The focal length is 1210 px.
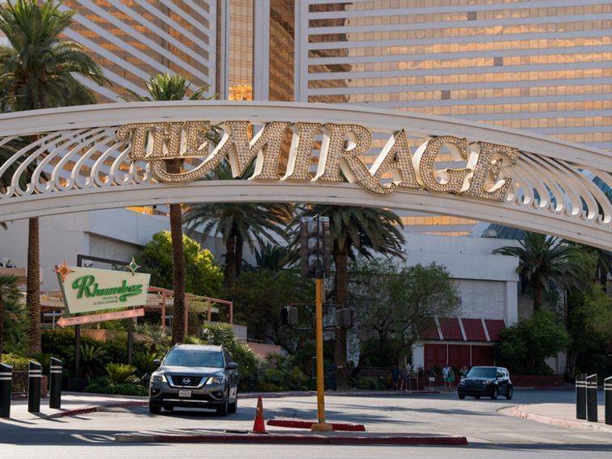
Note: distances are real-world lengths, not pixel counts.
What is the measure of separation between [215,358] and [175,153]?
4.93 m

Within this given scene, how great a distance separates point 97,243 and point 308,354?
46.7 ft

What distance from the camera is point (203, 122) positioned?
93.8 feet

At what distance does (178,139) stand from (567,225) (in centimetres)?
981

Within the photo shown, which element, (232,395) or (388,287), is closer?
(232,395)

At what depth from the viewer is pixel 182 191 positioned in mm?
28768

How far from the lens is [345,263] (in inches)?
2447

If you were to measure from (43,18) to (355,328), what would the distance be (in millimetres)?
33766

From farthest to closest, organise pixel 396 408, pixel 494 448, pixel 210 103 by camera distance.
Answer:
pixel 396 408 → pixel 210 103 → pixel 494 448

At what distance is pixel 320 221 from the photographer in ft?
79.3

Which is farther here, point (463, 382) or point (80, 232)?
point (80, 232)

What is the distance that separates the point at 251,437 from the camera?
2027 centimetres

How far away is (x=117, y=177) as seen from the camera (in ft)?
91.6

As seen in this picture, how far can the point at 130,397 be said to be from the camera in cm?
3847

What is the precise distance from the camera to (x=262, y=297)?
2941 inches

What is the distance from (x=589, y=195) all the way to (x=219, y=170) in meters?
38.5

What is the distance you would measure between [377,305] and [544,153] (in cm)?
4342

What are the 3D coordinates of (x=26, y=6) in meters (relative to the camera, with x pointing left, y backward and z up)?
(10.43, -45.13, 8.35)

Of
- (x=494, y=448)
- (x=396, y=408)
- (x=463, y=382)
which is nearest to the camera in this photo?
(x=494, y=448)

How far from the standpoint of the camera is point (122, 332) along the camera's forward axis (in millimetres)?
47005

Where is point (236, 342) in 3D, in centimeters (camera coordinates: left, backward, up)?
(307, -5306, -498)

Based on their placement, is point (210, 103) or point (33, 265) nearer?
point (210, 103)

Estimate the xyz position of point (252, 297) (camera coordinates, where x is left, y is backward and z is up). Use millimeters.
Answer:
(3285, -74752, -4181)
